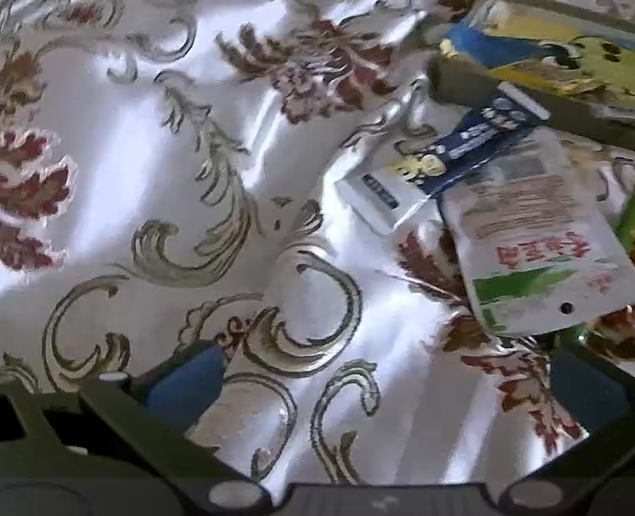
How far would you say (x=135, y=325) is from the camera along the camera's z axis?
216 millimetres

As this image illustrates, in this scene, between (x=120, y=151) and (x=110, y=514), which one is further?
(x=120, y=151)

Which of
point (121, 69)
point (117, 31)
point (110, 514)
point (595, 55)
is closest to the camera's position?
point (110, 514)

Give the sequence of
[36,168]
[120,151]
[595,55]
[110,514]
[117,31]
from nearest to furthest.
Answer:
[110,514]
[36,168]
[120,151]
[117,31]
[595,55]

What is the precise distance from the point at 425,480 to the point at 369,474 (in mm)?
23

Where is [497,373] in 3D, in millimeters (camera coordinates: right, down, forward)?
(80, 53, 217)

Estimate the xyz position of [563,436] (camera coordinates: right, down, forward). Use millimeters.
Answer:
(107, 83, 201)

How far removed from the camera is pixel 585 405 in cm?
10.9

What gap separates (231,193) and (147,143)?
0.193ft

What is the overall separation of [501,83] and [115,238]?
324 mm

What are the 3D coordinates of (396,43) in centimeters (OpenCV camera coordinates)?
(7.2, -20.4, 45.4)

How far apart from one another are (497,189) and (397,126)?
0.301 ft

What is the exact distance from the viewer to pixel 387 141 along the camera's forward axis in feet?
1.145

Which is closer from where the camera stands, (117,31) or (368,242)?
(368,242)

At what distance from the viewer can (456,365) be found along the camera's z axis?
22.1 cm

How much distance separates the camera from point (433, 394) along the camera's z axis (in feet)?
0.697

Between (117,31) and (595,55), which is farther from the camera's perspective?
(595,55)

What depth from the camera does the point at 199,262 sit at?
26.5 cm

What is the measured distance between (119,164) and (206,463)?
0.236m

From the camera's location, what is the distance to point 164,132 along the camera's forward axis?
0.294m

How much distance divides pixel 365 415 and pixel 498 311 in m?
0.102

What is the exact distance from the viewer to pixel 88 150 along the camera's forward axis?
0.262m

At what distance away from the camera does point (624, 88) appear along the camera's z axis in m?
0.449
